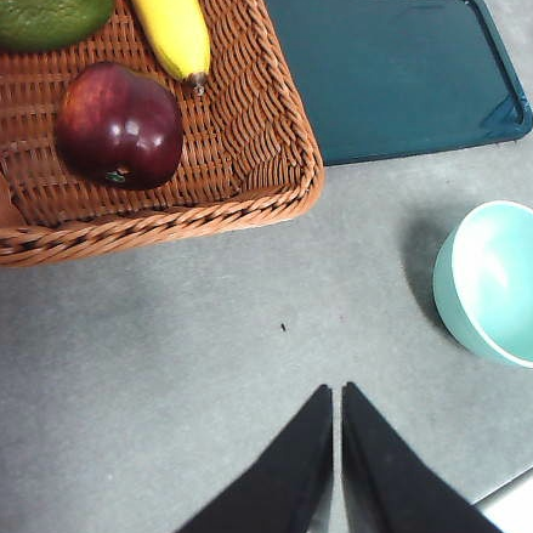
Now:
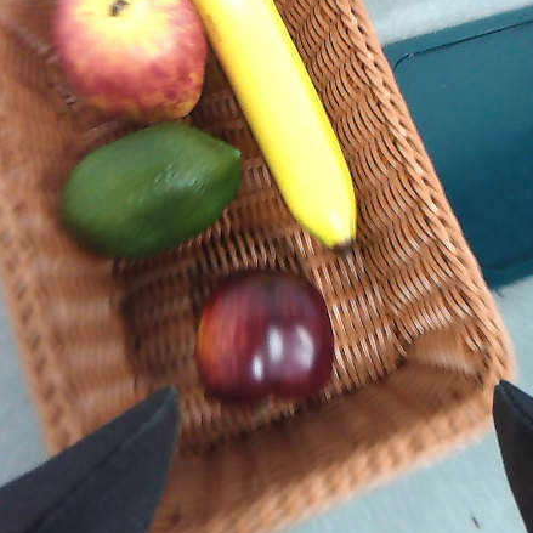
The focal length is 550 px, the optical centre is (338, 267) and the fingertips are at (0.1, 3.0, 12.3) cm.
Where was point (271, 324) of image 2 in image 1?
[132, 100]
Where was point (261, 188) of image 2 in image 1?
[128, 41]
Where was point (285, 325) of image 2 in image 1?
[144, 106]
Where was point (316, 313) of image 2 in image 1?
[171, 110]
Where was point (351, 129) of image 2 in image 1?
[212, 6]
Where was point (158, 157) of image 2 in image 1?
out of view
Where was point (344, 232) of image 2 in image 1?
[198, 65]
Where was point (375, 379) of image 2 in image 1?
[212, 200]
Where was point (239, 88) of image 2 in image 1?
out of view
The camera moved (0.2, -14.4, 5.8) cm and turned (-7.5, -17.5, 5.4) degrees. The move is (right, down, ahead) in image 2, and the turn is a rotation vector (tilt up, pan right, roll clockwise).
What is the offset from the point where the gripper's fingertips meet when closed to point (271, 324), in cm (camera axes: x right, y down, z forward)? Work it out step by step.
In image 1: (132, 100)
Lens distortion: small
Corrected for the turn = (132, 100) rotated by (7.5, 17.5, -5.4) degrees = (286, 44)
Disparity in y = 44 - 324 = -280 px
Pixels from centre = 44 - 267 = -223 px
Depth = (focal length * move down - pixels from centre * move ahead) / disparity = (550 * (-14.4) - (-223) * 5.8) / (-280) = (-7920 - (-1293.4)) / (-280) = -6626.6 / (-280) = 23.7 cm
Right of the camera = (x - centre x) * depth / focal length = (271 - 338) * 23.7 / 550 = -2.9 cm
Down from the camera = (y - centre y) * depth / focal length = (324 - 267) * 23.7 / 550 = 2.5 cm
From the fingertips = (right, down, depth) - fingertips = (-2.9, 2.5, 23.7) - (0.1, 3.0, 12.3) = (-3.0, -0.5, 11.4) cm
Would closing now pinch that exact spot? no
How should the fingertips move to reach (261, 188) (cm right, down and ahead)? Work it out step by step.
In image 1: (128, 41)
Lens distortion: small
Corrected for the turn = (128, 41) rotated by (7.5, 17.5, -5.4) degrees = (276, -15)
Disparity in y = -15 - 188 = -203 px
Pixels from centre = -15 - 267 = -282 px
Depth = (focal length * move down - pixels from centre * move ahead) / disparity = (550 * (-14.4) - (-282) * 5.8) / (-203) = (-7920 - (-1635.6)) / (-203) = -6284.4 / (-203) = 31.0 cm
Right of the camera = (x - centre x) * depth / focal length = (261 - 338) * 31.0 / 550 = -4.3 cm
Down from the camera = (y - centre y) * depth / focal length = (188 - 267) * 31.0 / 550 = -4.5 cm
From the fingertips = (right, down, depth) - fingertips = (-4.3, -4.5, 31.0) - (0.1, 3.0, 12.3) = (-4.4, -7.5, 18.7) cm
Would closing now pinch that exact spot? no
